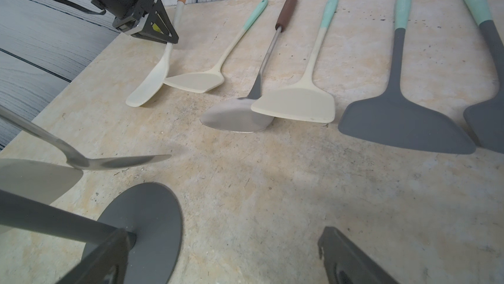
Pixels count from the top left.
From the viewpoint of this photo, the steel turner @ (235, 117) is 27 centimetres away.
Centering the tool tip on the cream turner @ (296, 107) calls for a sideways translation of 8 centimetres to the right.
Measured from the fingertips, the cream spatula @ (196, 81) is 26 centimetres away.
